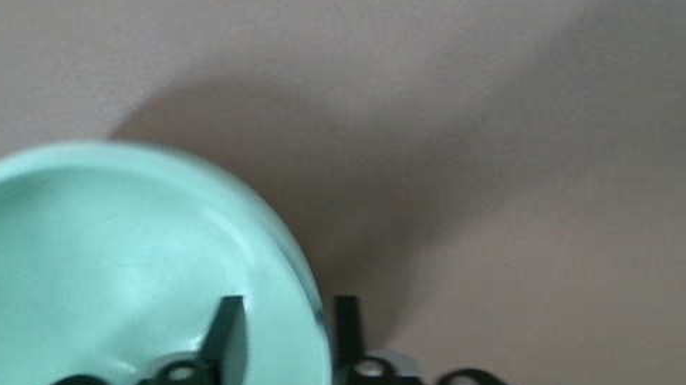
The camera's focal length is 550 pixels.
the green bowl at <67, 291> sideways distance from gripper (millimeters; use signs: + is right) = -77
